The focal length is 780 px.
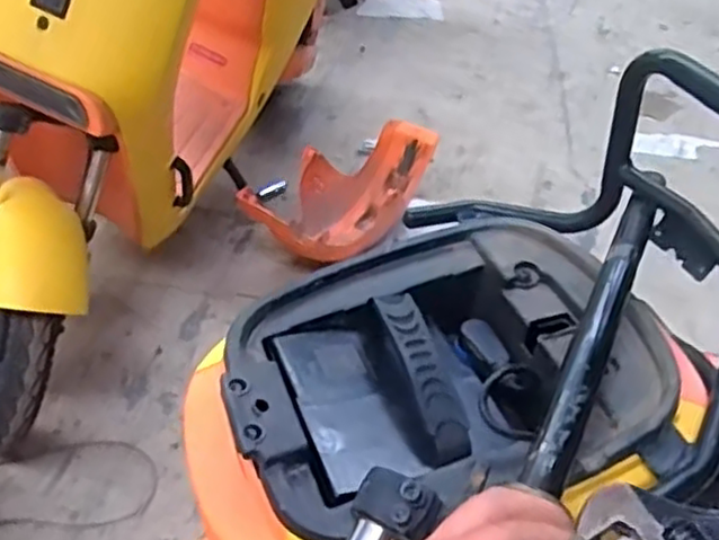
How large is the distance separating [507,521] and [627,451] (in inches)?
6.54

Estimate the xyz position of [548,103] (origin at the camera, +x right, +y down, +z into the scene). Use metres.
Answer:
(0.556, -0.491, 2.304)

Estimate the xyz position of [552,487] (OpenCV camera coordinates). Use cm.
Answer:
(11.4, 12.8, 46.3)

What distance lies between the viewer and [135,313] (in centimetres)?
150.0

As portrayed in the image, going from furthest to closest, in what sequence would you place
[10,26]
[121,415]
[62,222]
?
[121,415] → [62,222] → [10,26]

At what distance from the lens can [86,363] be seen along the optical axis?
56.29 inches

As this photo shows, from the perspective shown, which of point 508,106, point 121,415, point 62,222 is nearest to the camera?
point 62,222

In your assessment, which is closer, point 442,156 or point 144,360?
point 144,360

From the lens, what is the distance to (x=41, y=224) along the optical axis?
3.761ft

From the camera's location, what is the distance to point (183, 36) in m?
1.063

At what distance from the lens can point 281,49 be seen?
5.698ft

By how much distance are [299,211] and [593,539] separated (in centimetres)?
140.0

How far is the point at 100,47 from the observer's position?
1027 mm

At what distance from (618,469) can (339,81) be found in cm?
193.0

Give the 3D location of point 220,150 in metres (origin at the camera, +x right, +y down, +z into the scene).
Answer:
(-0.287, -0.247, 1.610)

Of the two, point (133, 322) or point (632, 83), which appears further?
point (133, 322)

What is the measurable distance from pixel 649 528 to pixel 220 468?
12.32 inches

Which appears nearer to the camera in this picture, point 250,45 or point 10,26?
point 10,26

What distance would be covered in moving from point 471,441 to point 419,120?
1711mm

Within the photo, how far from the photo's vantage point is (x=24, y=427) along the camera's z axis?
1090mm

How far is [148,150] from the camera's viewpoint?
115.5 centimetres

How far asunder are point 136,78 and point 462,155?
114.2 centimetres

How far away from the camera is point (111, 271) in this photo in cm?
152.8
